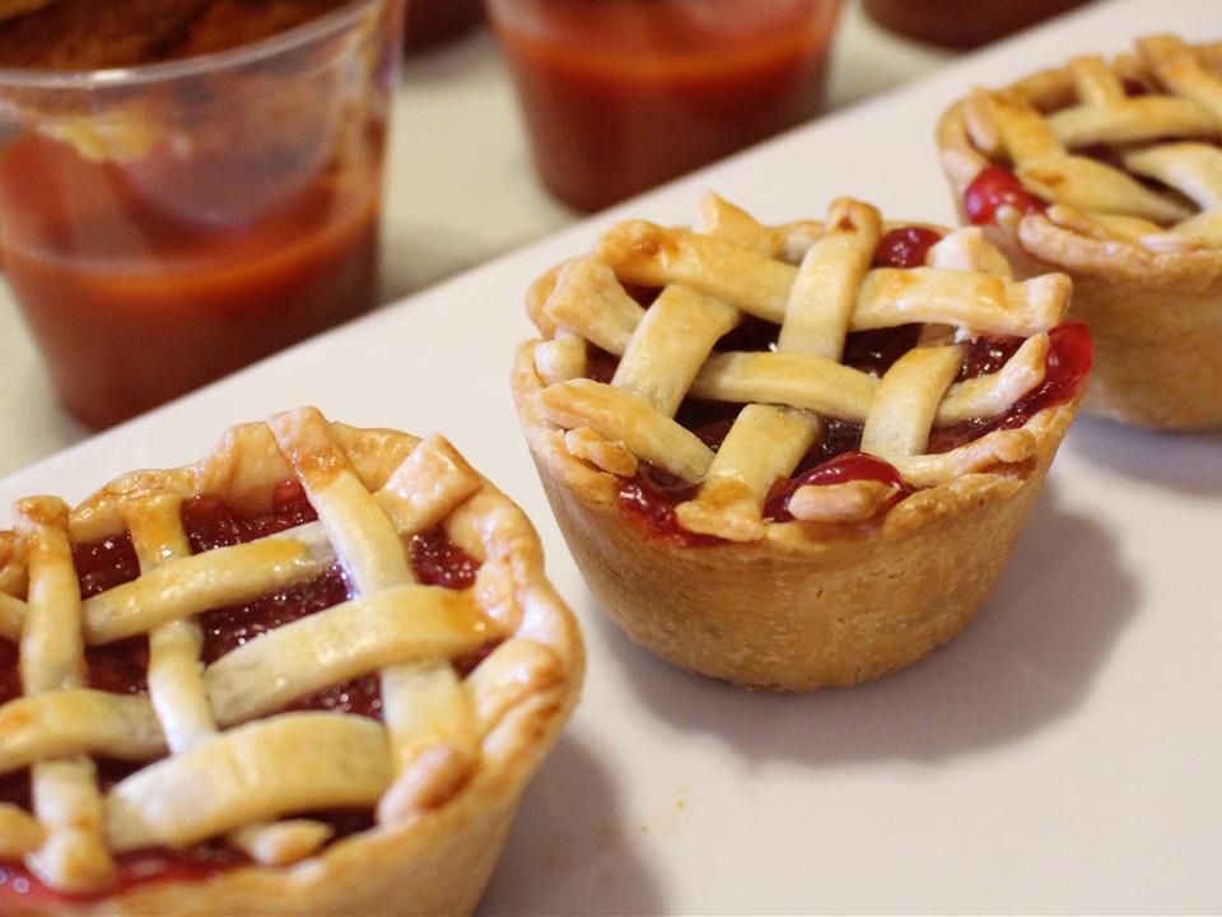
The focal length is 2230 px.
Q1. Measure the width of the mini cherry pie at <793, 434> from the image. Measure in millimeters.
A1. 68

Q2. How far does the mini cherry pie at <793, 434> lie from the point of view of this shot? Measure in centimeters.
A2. 27.6

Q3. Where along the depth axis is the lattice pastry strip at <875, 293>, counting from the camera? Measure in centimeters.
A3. 29.2

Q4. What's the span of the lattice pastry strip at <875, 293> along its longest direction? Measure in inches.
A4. 2.4

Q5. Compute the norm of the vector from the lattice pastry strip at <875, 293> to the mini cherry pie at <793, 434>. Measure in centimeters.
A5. 2.7

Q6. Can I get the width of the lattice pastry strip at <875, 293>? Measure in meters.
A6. 0.007

